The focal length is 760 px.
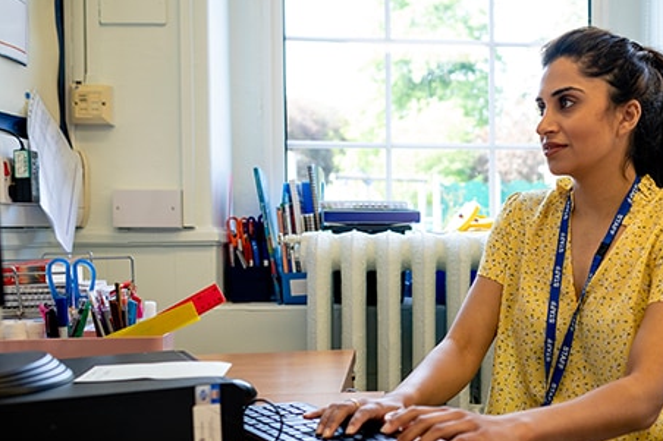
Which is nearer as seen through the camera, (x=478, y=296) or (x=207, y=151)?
(x=478, y=296)

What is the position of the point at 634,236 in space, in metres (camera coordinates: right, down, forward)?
(0.51, 0.03, 1.27)

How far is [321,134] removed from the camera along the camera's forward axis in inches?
95.0

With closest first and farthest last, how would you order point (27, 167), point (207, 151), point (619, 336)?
point (619, 336) → point (27, 167) → point (207, 151)

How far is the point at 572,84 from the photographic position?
1.35 metres

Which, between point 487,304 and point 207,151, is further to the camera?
point 207,151

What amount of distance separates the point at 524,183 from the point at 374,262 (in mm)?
683

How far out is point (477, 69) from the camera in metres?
2.44

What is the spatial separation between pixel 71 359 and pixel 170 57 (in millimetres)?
1216

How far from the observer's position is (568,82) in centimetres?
136

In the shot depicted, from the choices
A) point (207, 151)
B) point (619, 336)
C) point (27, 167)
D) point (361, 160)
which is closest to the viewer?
point (619, 336)

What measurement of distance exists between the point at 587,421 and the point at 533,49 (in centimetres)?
168

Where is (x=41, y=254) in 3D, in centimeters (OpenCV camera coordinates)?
(-70, 8, 187)

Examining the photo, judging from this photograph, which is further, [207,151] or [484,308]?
[207,151]

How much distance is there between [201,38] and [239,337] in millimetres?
799

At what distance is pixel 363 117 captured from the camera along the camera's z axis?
7.91 ft

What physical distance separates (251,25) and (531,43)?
0.89 meters

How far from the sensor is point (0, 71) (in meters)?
1.65

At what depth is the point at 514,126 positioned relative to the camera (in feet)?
8.03

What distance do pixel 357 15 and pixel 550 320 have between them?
1.40 meters

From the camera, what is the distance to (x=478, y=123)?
2444 millimetres

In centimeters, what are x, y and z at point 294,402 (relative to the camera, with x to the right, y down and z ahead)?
(-5, 27, 111)

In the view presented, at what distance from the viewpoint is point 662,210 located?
50.6 inches
